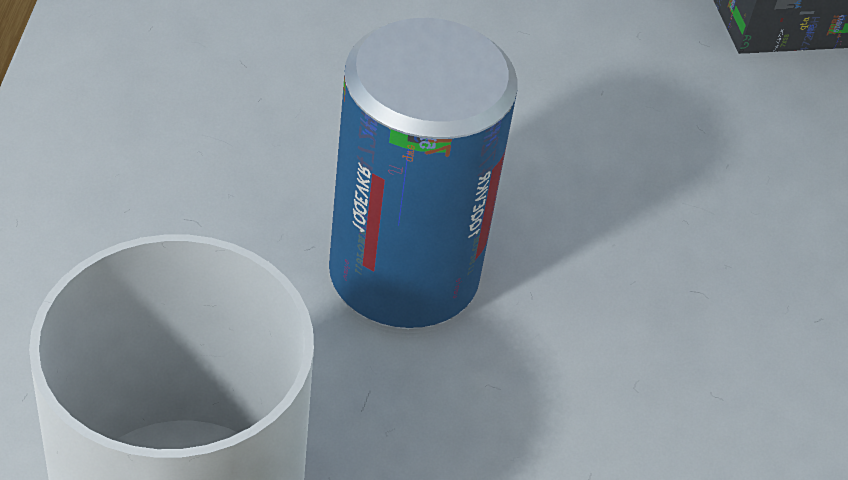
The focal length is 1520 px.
Ranking the spot at pixel [167, 300] and the spot at pixel [152, 467] by distance from the camera, which comes out farther?
The spot at pixel [167, 300].
Ranking the spot at pixel [459, 272] and the spot at pixel [225, 254] by distance from the camera, which comes out farther?
The spot at pixel [459, 272].
Ranking the spot at pixel [68, 434] and the spot at pixel [150, 440] by distance from the camera, which comes out farther?
The spot at pixel [150, 440].
Estimate depth: the can at pixel [418, 169].
56.7 cm.
The spot at pixel [150, 440] from the can at pixel [418, 169], distance?
14.9 cm.
